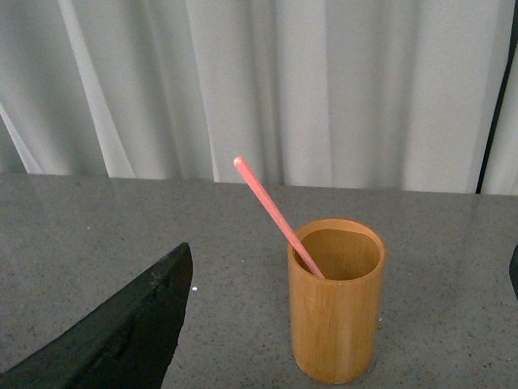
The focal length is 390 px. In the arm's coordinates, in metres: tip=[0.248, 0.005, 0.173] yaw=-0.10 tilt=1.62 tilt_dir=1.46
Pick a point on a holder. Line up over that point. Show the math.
Holder: at (336, 299)
Spot straight below the gripper: below the image
Offset right in the image ~ 0.005 m
Offset up in the image ~ 0.141 m
Image right, in the arm's axes = (cos(yaw), sin(yaw)) = (cos(-0.10), sin(-0.10)) = (0.995, -0.100)
Image up, in the arm's axes = (-sin(yaw), cos(yaw)) = (0.100, 0.995)
Move = offset right * image right + offset up * image up = 0.005 * (0.995, -0.100) + 0.141 * (0.100, 0.995) = (0.019, 0.140) m
Goal = tip + move = (0.248, 0.005) + (0.019, 0.140) = (0.267, 0.145) m
Length of the move = sqrt(0.019**2 + 0.140**2) = 0.141 m
Lined up to begin with (within 0.02 m)? 0.141 >= 0.02, so no
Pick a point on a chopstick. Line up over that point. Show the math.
Chopstick: at (277, 216)
Spot straight below the gripper: below the image
Offset right in the image ~ -0.040 m
Offset up in the image ~ 0.178 m
Image right, in the arm's axes = (cos(yaw), sin(yaw)) = (cos(-0.10), sin(-0.10)) = (0.995, -0.100)
Image up, in the arm's axes = (-sin(yaw), cos(yaw)) = (0.100, 0.995)
Move = offset right * image right + offset up * image up = -0.040 * (0.995, -0.100) + 0.178 * (0.100, 0.995) = (-0.022, 0.181) m
Goal = tip + move = (0.248, 0.005) + (-0.022, 0.181) = (0.226, 0.186) m
Length of the move = sqrt((-0.022)**2 + 0.181**2) = 0.182 m
Lined up to begin with (within 0.02 m)? 0.182 >= 0.02, so no
